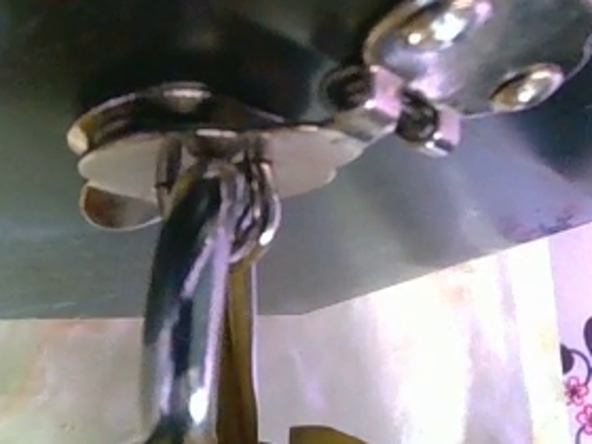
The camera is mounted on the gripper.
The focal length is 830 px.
Query: What's the distance from my viewpoint to the padlock at (193, 377), in centimeters? Answer in a sentence.
Result: Along the camera's viewing axis, the padlock at (193, 377) is 6.3cm out.
Query: Camera-wise, pixel (535, 421) or pixel (569, 383), which is closer? Answer in a sentence.
Result: In the depth comparison of pixel (535, 421) and pixel (569, 383), the closer one is pixel (535, 421).
Query: Is pixel (178, 75) in front of pixel (58, 426), as seen from the camera? (yes/no)
Result: Yes
Query: Check if pixel (5, 375) is closer to camera than pixel (284, 322). (yes/no)
Result: Yes
Query: What's the range from the camera to pixel (113, 407), in centimeters? Answer in a sentence.
Result: The range from the camera to pixel (113, 407) is 18.7cm.
Query: Measure the straight-line distance from pixel (113, 407) to pixel (535, 421). Measure in centimeters. Answer in a sentence.
Result: Going straight from pixel (113, 407) to pixel (535, 421) covers 34.9cm.
Query: How far apart are the padlock at (193, 377) and pixel (178, 75) in real space, point to point, in centimeters? Answer in a sentence.
Result: A string stretched from the padlock at (193, 377) to pixel (178, 75) would measure 2.7cm.
